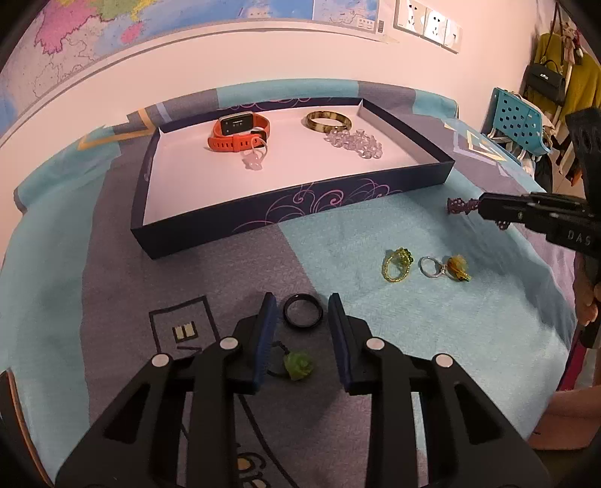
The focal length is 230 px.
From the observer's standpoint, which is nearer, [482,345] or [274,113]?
[482,345]

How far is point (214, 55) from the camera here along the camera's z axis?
0.781ft

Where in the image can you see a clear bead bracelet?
(355, 143)

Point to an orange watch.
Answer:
[240, 133]

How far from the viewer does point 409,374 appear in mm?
62

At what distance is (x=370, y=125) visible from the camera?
0.299 metres

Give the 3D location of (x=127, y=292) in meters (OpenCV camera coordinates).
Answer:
(-0.118, 0.034, 0.121)

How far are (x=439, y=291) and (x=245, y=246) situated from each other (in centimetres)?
13.8

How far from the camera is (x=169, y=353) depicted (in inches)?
4.04

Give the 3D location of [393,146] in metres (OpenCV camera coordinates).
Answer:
(0.116, -0.122, 0.261)

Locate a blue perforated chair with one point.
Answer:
(518, 124)

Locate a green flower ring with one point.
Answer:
(297, 366)

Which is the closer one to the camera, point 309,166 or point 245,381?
point 245,381

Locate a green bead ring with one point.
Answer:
[397,263]

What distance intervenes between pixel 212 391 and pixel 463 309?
0.520 feet

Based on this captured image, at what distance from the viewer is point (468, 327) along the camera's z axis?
120 millimetres

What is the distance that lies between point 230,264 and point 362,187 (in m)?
0.114

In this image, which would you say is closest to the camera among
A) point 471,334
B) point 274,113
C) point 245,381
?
point 245,381

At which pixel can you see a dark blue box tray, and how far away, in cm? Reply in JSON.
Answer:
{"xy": [293, 210], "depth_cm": 16.3}

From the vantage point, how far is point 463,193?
0.705ft

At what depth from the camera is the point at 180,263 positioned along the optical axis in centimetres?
14.0

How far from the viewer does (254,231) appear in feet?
0.531

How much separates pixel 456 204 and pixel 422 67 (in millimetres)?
440
